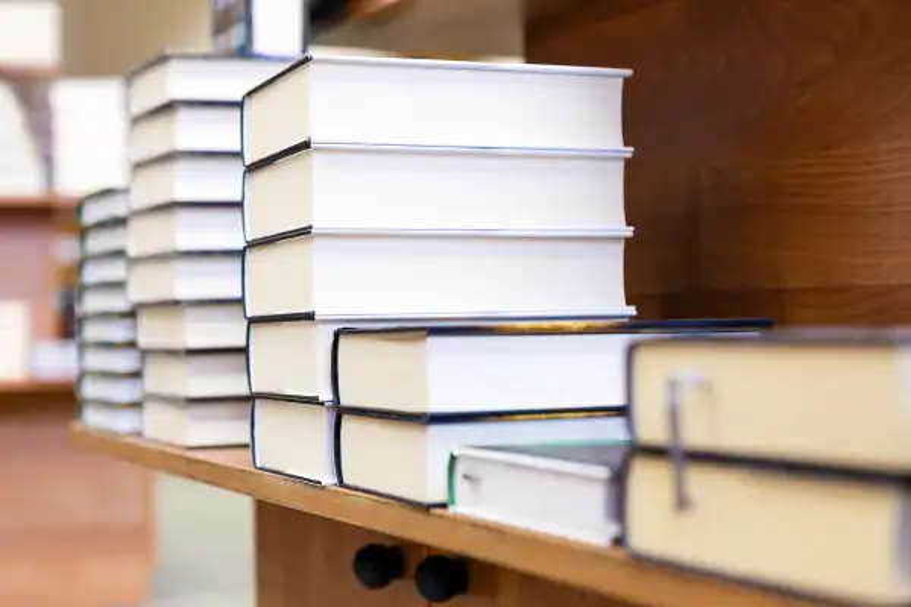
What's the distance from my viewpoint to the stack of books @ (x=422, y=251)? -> 120.0 centimeters.
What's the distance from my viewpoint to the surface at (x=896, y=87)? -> 115.5 centimeters.
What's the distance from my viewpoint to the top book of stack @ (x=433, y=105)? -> 120.7 centimeters.
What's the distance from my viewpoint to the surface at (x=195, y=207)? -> 149.6 centimeters.
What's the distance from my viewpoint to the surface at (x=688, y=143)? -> 134.2 centimeters.
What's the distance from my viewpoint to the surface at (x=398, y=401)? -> 108.0 centimeters.
